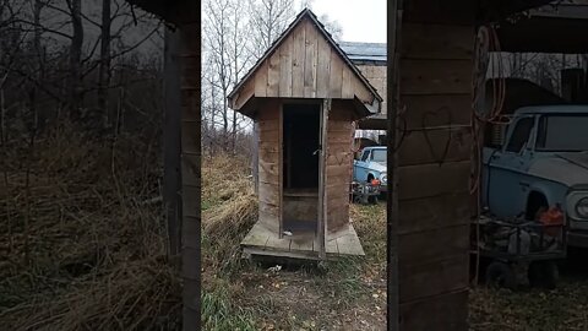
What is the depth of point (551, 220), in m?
2.25
